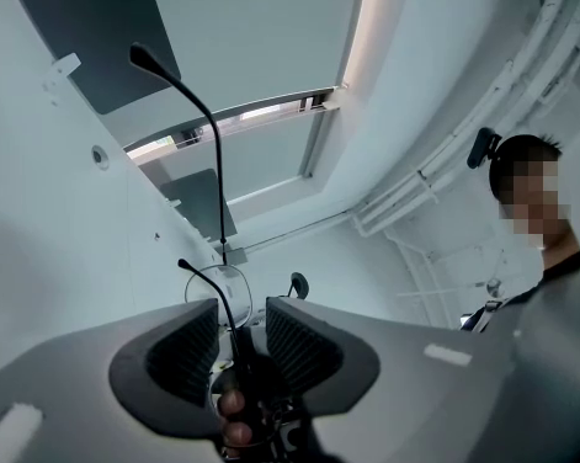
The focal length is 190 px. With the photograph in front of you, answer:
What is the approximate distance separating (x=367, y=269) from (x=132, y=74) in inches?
122.21

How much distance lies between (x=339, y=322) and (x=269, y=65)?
2.693ft

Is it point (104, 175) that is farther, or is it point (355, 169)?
point (355, 169)

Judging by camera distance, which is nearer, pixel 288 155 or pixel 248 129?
pixel 248 129

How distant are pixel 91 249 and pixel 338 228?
287.6 cm

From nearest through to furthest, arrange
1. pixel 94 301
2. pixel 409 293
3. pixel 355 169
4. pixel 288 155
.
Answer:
pixel 94 301 → pixel 288 155 → pixel 355 169 → pixel 409 293

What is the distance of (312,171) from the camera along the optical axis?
1.575 m

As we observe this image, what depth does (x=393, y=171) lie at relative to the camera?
1996 millimetres

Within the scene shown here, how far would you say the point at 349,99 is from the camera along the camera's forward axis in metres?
0.853

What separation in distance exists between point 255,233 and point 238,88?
5.096ft

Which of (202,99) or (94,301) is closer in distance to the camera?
(94,301)

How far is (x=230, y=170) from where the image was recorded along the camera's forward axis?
3.640ft

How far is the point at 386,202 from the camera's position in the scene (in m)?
2.298

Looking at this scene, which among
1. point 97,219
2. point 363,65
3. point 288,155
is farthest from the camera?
point 288,155

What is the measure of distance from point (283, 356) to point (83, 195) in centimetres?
43.5

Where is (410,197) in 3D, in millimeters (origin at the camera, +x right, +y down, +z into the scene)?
(1404, -358, 2027)

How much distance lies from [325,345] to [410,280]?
134.71 inches

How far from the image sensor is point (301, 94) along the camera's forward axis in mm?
777

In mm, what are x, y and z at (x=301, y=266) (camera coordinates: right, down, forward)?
(163, 499, 2670)

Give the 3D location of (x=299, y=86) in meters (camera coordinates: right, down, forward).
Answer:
(0.074, -0.647, 0.707)

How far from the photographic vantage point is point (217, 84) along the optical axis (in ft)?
1.725

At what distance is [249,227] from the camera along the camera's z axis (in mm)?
1731

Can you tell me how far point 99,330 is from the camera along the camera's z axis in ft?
0.162
